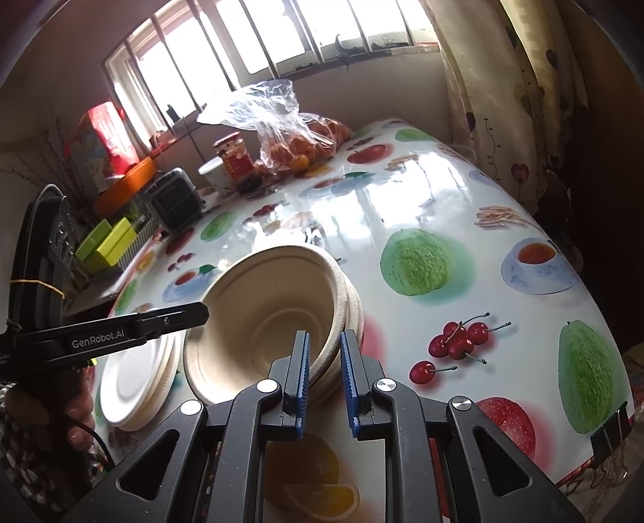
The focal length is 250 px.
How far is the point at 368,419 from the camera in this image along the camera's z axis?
67 mm

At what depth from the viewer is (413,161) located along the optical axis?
35.7 centimetres

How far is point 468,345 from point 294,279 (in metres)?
0.143

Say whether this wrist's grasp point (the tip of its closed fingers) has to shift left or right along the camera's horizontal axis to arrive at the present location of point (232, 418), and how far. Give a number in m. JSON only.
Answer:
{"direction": "left", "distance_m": 0.028}

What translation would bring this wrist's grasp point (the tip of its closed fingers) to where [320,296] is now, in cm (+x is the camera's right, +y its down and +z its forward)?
(-0.2, -2.0, 5.2)

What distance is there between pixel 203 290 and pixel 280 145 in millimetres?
339

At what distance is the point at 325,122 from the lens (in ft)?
1.610

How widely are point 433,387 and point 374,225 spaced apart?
0.647 ft

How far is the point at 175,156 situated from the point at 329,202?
0.715 metres

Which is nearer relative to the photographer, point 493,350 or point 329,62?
point 493,350

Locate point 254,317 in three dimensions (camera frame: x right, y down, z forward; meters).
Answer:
(-0.057, 0.037, 0.203)

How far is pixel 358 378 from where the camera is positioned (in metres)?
0.083

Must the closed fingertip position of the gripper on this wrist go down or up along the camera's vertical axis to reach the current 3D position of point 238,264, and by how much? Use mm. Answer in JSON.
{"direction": "up", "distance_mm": 44}

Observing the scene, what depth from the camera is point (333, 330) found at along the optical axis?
12.6 cm

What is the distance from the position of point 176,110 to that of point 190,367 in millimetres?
901

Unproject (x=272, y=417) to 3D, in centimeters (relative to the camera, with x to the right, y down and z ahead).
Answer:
(-1.5, 4.5, 6.8)

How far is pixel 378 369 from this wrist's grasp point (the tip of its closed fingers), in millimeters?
45

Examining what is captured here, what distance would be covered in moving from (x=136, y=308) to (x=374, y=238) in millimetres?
429

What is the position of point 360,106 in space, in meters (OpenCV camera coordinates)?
(0.111, -0.483, 0.590)

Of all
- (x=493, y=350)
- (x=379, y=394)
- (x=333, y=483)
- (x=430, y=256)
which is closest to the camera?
(x=379, y=394)

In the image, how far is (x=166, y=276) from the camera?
395 mm

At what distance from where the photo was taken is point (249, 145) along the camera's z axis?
2.270 feet

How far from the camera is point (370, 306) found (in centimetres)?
21.2

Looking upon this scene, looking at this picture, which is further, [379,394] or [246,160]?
[246,160]

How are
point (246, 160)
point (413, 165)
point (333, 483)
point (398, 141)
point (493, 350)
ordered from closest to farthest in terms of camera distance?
point (333, 483) < point (493, 350) < point (413, 165) < point (398, 141) < point (246, 160)

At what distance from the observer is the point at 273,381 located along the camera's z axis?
0.080 metres

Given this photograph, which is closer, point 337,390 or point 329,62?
point 337,390
